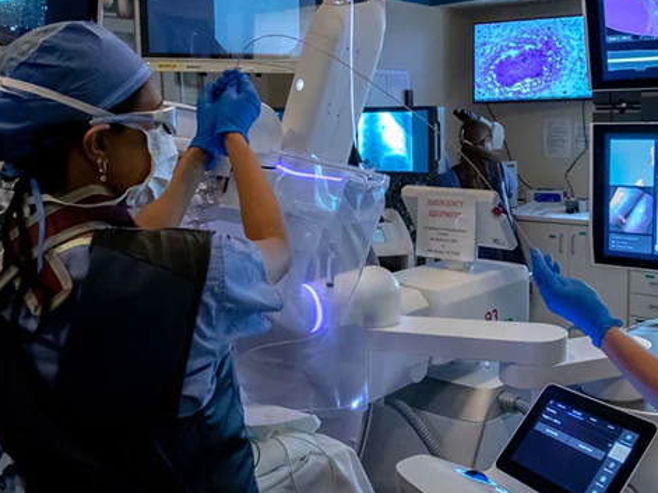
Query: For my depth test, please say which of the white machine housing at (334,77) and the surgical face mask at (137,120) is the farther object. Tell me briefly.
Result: The white machine housing, by depth.
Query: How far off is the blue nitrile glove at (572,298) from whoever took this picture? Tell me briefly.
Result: Roughly 1.85 m.
